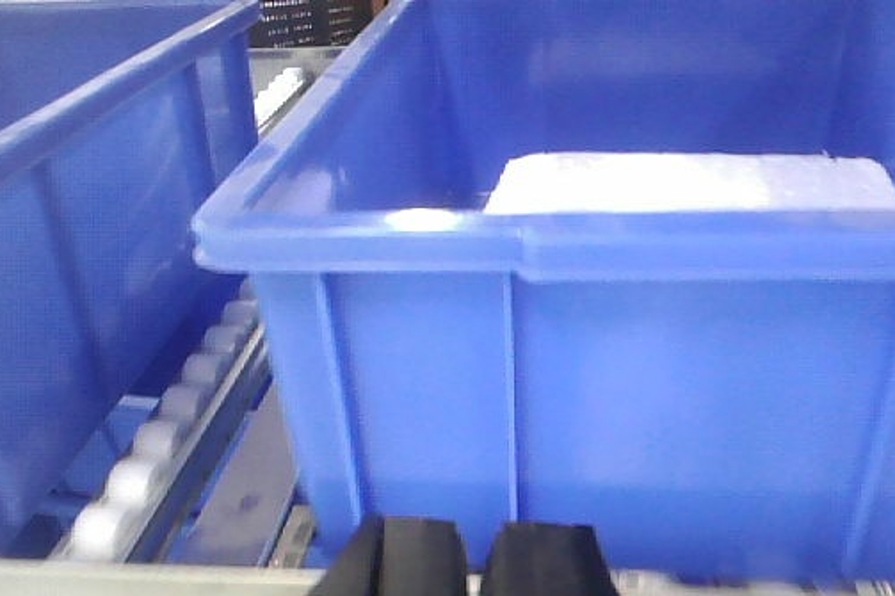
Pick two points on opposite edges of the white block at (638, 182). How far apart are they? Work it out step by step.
Actual size ≈ 23.7 cm
Edge pixels: (497, 184), (890, 180)
Apparent size = √((890 - 497)² + (184 - 180)²) = 393 px
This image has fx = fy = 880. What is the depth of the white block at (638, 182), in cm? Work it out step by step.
Distance from the camera = focal length × actual size / apparent size = 880 × 23.7 / 393 = 53.1 cm
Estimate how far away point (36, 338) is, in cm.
42.1
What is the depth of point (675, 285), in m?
0.302
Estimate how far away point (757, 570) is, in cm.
37.9
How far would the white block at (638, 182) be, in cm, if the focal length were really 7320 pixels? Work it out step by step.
Distance from the camera = focal length × actual size / apparent size = 7320 × 23.7 / 393 = 441.4 cm
